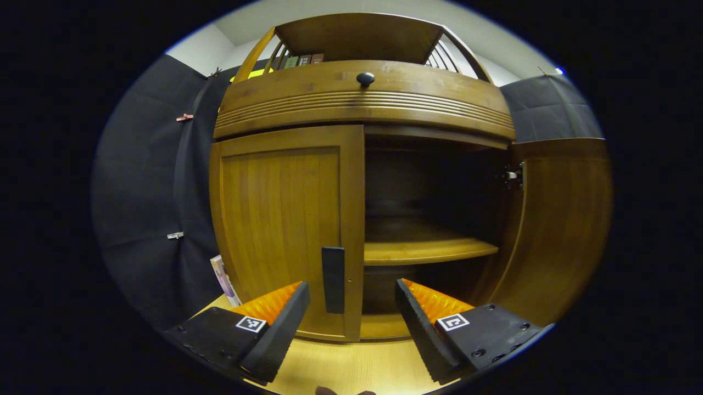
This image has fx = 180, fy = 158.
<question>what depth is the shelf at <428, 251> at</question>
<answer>I'd say 29.8cm.</answer>
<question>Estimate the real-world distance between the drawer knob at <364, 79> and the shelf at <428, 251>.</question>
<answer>35.1cm or so.</answer>
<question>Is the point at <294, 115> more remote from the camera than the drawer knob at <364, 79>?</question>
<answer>yes</answer>
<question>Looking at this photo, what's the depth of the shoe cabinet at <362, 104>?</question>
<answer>It's 22.3cm away.</answer>
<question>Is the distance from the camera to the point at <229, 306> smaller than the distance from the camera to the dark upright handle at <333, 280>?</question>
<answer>no</answer>
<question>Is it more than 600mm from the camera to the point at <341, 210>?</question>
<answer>no</answer>
